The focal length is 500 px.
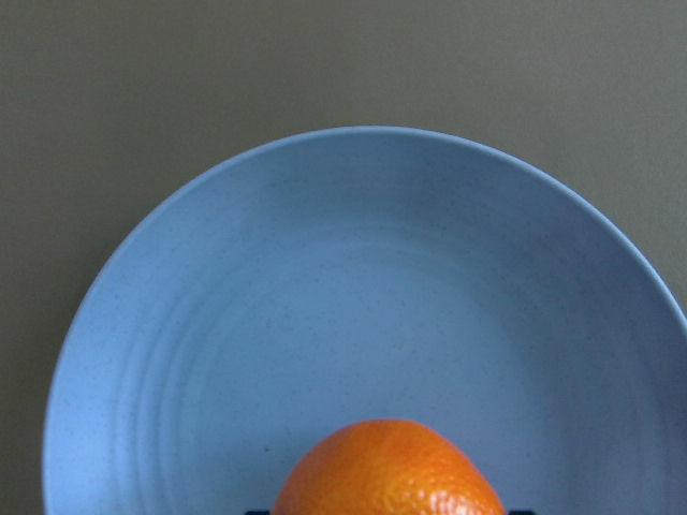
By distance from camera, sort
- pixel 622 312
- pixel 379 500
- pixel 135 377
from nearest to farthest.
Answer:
1. pixel 379 500
2. pixel 622 312
3. pixel 135 377

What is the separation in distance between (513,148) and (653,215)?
0.187ft

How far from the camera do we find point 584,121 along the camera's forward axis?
193mm

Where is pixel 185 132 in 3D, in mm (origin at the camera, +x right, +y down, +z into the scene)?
(-69, -53, 214)

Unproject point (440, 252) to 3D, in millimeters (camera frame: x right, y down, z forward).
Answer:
(36, -1, 189)

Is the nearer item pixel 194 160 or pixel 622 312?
pixel 622 312

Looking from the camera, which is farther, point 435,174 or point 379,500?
point 435,174

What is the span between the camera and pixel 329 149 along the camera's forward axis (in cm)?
17.1

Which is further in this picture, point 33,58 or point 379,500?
point 33,58

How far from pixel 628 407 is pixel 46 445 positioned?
20.3cm

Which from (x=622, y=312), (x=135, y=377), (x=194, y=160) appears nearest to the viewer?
(x=622, y=312)

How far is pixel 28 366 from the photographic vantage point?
0.698 ft

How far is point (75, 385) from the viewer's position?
7.13 inches

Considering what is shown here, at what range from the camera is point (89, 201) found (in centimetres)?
21.7

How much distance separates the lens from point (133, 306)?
187mm

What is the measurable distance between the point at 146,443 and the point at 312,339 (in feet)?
0.25

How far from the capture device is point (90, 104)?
22.1 cm

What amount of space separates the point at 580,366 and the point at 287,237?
11.8 cm

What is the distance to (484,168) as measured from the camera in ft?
0.56

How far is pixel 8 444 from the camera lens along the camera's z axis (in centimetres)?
21.0

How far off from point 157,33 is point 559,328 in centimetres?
20.8

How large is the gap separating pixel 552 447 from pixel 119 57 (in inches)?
9.47

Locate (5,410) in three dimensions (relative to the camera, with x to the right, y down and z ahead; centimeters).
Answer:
(-14.5, 6.6, 21.2)
